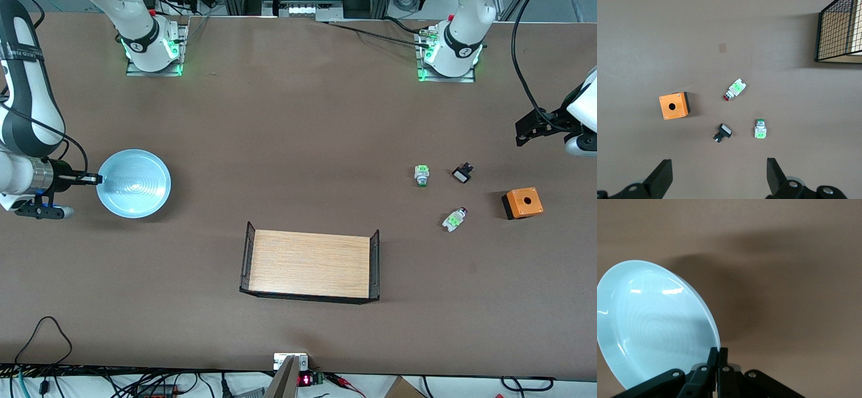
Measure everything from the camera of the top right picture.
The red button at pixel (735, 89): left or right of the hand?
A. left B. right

B

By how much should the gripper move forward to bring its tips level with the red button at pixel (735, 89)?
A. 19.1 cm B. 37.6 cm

B

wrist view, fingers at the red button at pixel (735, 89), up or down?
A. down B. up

B

